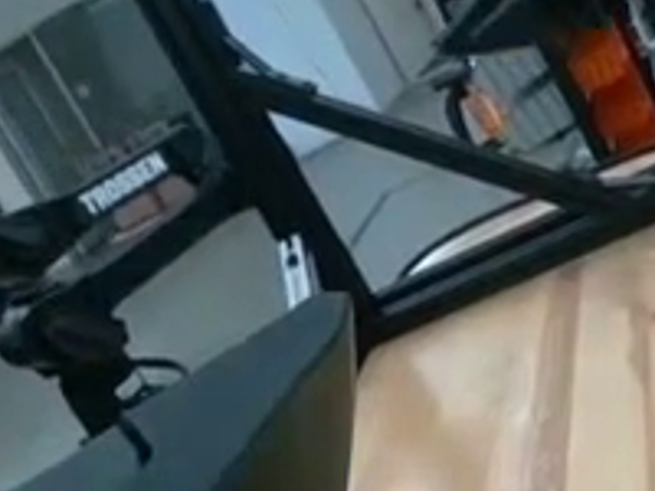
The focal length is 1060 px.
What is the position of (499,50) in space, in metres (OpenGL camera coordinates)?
(0.096, 0.108, -0.576)

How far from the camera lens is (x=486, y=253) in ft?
2.723

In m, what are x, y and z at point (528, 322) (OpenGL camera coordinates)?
(0.138, -0.052, -0.717)

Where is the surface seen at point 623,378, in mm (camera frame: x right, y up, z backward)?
(162, -72, -570)

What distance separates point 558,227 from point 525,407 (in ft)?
0.764

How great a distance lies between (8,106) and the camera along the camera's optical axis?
520.5 cm

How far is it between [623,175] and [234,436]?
78.3 centimetres

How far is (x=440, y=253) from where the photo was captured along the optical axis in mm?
904

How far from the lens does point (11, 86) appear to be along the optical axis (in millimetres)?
5187

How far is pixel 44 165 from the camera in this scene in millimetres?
5223

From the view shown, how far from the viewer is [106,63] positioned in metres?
5.124

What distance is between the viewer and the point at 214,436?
0.246 feet

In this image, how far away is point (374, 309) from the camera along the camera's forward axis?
2.773 feet

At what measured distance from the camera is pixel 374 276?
0.976 meters

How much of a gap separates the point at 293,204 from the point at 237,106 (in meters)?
0.085
